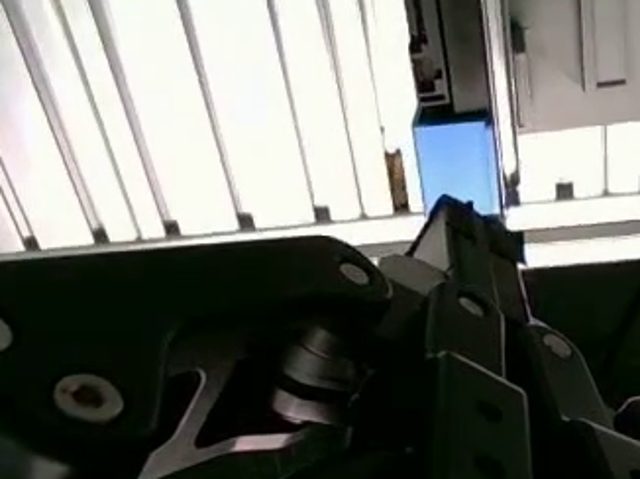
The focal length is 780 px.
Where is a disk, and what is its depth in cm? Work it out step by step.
Location: (454, 159)
Opposite edges: (419, 171), (495, 163)
Span in pixels = sqrt((495 - 419)**2 + (171 - 163)**2) = 76 px
True span ~ 2.0 cm
Distance from the camera = focal length * true span / span in pixels = 780 * 2.0 / 76 = 20.5 cm
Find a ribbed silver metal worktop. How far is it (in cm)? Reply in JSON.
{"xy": [93, 61], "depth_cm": 35.4}
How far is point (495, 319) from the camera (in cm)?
12.4
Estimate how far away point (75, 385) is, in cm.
7.2
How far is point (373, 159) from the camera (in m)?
0.37
